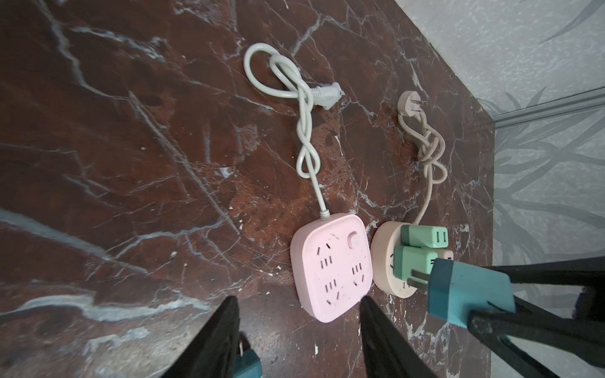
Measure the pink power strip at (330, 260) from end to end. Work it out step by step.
True size ≈ 10.1 cm
Opposite edges: (322, 220), (342, 314)
Apparent size = √((342 − 322)² + (314 − 220)²) = 96 px
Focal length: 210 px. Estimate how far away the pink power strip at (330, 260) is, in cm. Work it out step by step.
Distance = focal length × true size / apparent size = 210 × 10.1 / 96 = 22.1 cm
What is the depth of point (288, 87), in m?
0.240
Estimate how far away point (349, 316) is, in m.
0.284
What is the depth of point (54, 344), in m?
0.140
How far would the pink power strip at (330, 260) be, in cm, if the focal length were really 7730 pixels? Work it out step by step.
Distance = focal length × true size / apparent size = 7730 × 10.1 / 96 = 813.3 cm
